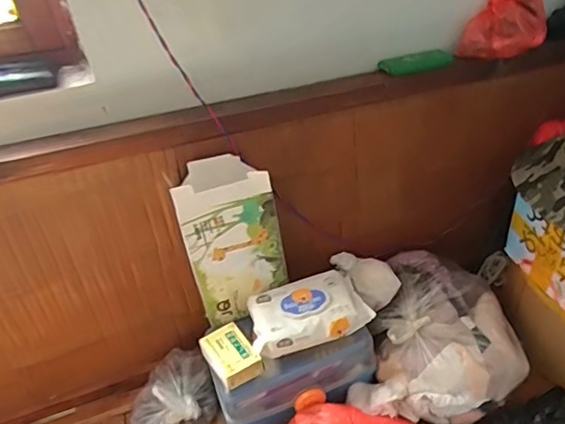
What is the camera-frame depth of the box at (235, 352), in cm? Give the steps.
Edges: (215, 330), (247, 381)
Actual size parallel to the image plane ≈ 10.7 cm
Size in pixels = √((247 − 215)² + (381 − 330)²) = 60 px
Focal length ≈ 530 px
Distance = focal length × actual size / size in pixels = 530 × 10.7 / 60 = 94.5 cm
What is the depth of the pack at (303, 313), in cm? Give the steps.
Edges: (253, 349), (373, 309)
Actual size parallel to the image plane ≈ 23.5 cm
Size in pixels = √((373 − 253)² + (349 − 309)²) = 126 px
Distance = focal length × actual size / size in pixels = 530 × 23.5 / 126 = 98.8 cm
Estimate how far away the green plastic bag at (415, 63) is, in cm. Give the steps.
Edges: (378, 69), (453, 56)
Actual size parallel to the image plane ≈ 14.8 cm
Size in pixels = √((453 − 378)² + (69 − 56)²) = 76 px
Distance = focal length × actual size / size in pixels = 530 × 14.8 / 76 = 103.2 cm
